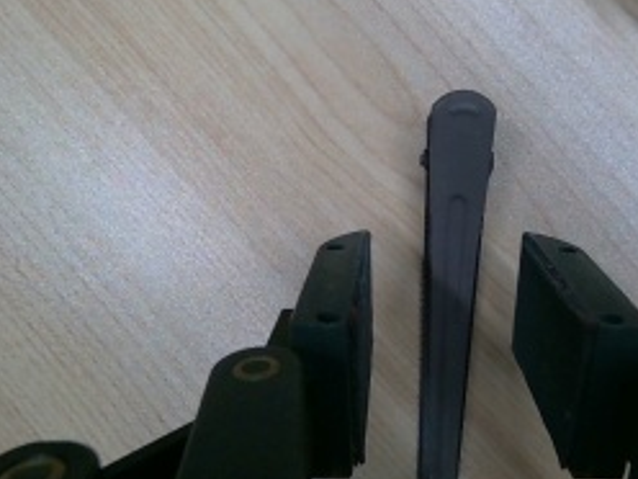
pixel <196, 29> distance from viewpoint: 127 millimetres.
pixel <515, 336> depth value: 107 millimetres.
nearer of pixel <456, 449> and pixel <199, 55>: Pixel <456, 449>.
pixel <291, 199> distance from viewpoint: 120 millimetres.
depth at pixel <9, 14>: 136 millimetres.
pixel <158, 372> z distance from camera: 122 millimetres.
